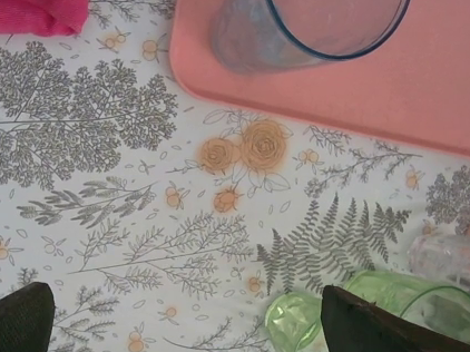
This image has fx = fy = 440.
(1) Would cropping away the right half of this picture keep the magenta cloth at (41,2) in view?
Solution: Yes.
(2) If the magenta cloth at (41,2) were pushed directly toward the centre of the photo, which way would it move in the image, right or left?
Solution: Right.
